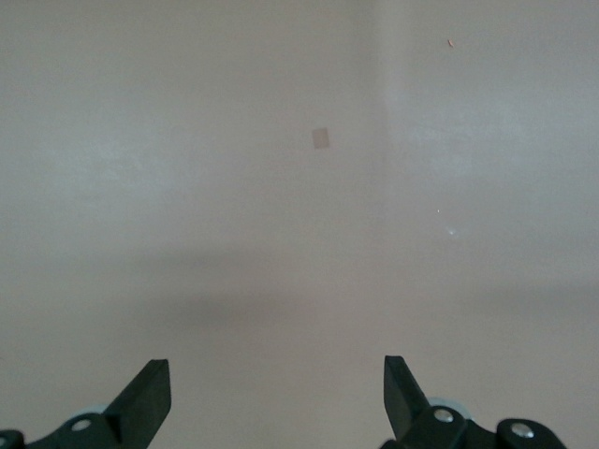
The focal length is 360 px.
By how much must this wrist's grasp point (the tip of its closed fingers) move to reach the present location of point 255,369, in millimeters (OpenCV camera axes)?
(-69, 172, 440)

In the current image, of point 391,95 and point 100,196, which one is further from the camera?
point 100,196

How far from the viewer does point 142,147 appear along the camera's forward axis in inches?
22.86

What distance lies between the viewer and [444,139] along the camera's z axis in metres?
0.542

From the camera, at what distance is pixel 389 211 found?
0.559 m

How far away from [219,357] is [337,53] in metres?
0.521

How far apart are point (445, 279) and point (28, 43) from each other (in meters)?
0.761

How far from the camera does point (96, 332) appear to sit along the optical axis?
2.037ft

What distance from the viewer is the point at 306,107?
553 mm

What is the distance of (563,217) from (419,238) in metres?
0.214

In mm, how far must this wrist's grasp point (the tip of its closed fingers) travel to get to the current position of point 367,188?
428

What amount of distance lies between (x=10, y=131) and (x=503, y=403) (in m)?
0.917

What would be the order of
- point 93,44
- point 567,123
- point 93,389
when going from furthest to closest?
point 93,389 > point 93,44 > point 567,123

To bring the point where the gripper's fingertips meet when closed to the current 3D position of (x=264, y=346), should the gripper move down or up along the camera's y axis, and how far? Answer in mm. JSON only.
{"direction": "down", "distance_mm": 133}

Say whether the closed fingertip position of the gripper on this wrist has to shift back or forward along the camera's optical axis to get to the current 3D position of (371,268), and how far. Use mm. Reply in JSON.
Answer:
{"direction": "forward", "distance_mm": 406}

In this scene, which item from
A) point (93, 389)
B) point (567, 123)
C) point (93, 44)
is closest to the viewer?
point (567, 123)

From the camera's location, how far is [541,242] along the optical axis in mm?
545

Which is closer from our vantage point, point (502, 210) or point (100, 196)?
point (502, 210)

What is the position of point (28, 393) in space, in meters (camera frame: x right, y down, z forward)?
(-0.489, 0.294, 0.643)

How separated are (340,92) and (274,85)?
0.101 m

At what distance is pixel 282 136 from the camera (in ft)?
1.840

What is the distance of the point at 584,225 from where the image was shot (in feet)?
1.764

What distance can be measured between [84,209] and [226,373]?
36.4 centimetres

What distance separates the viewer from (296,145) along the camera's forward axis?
1.839ft

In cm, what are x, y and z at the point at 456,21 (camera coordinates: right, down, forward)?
(22.4, -30.1, 52.3)

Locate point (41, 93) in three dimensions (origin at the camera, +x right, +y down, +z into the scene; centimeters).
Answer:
(-42.4, -22.1, 58.5)

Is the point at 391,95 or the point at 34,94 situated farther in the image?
the point at 34,94
